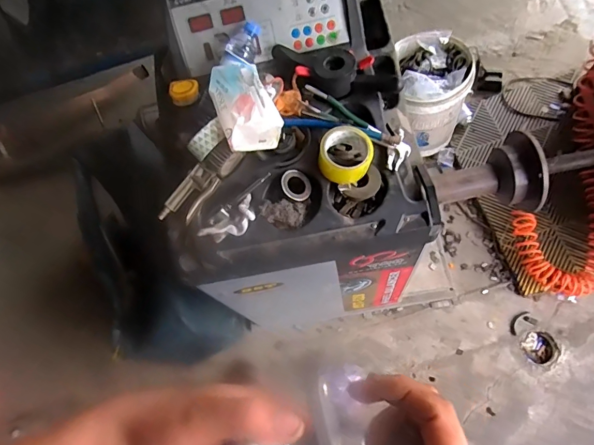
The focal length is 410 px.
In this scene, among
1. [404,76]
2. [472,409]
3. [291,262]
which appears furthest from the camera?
[404,76]

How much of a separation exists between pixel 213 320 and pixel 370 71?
72.3cm

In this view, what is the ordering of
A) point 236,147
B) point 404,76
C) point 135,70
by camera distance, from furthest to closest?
1. point 135,70
2. point 404,76
3. point 236,147

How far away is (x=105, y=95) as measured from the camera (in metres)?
1.665

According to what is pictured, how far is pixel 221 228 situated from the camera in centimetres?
75.2

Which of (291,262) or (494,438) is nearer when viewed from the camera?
(291,262)

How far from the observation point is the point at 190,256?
746 mm

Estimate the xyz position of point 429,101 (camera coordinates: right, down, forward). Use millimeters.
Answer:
(412, -380, 1323)

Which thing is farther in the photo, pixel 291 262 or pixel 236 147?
pixel 291 262

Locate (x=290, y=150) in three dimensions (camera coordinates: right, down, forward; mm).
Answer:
(-15, -129, 753)

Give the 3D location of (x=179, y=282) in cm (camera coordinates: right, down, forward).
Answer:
(-31.0, 15.8, 106.9)

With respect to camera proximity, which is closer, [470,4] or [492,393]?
[492,393]

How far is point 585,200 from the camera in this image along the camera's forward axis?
138.7cm

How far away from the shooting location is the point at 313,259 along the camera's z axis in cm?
77.5

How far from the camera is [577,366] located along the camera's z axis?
1.242 meters

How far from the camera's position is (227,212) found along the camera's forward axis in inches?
29.76

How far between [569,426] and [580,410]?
0.058m

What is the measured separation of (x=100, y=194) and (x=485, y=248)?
126.0 centimetres

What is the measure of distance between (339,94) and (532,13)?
156.4 cm

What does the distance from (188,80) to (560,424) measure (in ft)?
4.537

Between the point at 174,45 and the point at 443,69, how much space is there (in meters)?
0.926

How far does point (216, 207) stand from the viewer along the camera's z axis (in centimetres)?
75.3

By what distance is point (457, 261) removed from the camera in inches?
55.31
